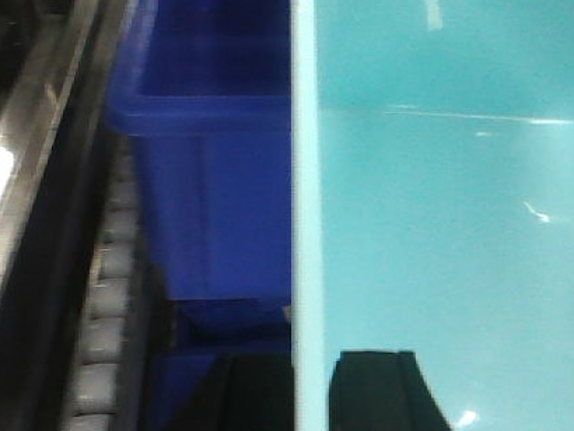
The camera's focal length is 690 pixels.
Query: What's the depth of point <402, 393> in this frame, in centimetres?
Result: 9.9 centimetres from the camera.
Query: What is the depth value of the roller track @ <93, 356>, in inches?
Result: The roller track @ <93, 356> sits about 19.0 inches away.
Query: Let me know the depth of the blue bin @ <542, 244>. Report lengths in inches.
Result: Estimated at 8.8 inches.
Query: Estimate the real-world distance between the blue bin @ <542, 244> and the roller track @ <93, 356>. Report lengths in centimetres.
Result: Around 34.9 centimetres.
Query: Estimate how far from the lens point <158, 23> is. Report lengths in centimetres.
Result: The camera is 43.3 centimetres from point <158, 23>.
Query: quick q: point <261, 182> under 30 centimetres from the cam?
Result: no
